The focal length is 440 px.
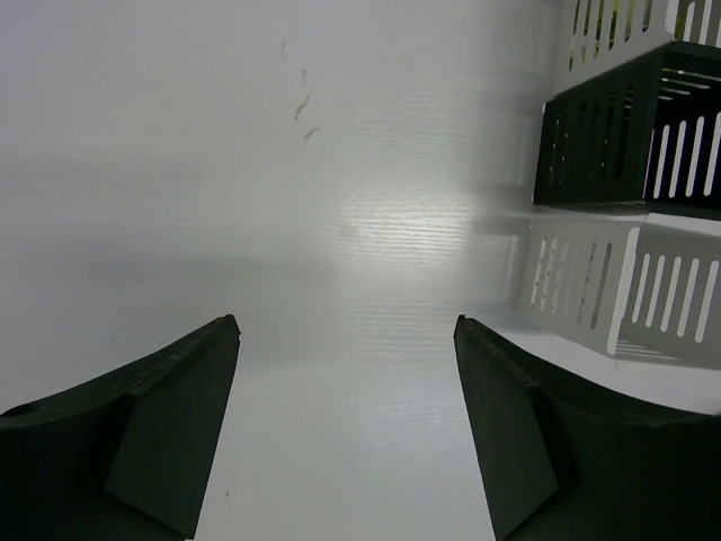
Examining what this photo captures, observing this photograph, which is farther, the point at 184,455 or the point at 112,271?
the point at 112,271

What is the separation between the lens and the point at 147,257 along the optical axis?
0.287 m

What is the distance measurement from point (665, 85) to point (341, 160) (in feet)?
0.668

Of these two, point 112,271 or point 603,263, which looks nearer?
point 603,263

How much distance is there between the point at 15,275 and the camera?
275 millimetres

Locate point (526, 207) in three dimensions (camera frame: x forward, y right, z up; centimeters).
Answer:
(32.8, 12.1, 4.7)

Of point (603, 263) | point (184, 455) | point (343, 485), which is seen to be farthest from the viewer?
point (343, 485)

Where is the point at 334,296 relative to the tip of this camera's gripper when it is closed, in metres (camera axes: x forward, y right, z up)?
(0.162, -0.015, 0.000)

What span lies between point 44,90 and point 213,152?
4.10 inches

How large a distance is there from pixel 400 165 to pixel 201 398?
232 millimetres

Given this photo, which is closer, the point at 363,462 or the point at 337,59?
the point at 337,59

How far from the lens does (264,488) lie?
317 mm

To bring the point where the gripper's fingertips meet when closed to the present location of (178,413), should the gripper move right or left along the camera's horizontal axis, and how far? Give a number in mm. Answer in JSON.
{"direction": "left", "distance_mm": 37}

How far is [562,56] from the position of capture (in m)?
0.310

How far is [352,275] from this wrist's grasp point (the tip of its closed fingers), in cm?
16.3

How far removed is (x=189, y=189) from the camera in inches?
11.31

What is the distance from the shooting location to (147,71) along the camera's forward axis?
27.5 centimetres

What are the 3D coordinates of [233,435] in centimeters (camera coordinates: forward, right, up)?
(31.0, -9.2, -11.6)

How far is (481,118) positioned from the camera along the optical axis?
315 mm

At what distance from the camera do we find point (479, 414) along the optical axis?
121mm

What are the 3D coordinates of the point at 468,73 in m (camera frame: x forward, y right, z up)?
(0.310, 0.073, 0.139)

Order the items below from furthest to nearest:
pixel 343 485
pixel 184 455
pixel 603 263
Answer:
1. pixel 343 485
2. pixel 603 263
3. pixel 184 455

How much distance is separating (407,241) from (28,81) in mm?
257

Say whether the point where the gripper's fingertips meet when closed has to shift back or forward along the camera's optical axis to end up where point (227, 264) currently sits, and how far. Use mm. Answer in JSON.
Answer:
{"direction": "forward", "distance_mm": 147}

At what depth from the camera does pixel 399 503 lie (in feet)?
1.105

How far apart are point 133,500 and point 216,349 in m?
0.050

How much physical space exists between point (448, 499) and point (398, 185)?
0.805 ft
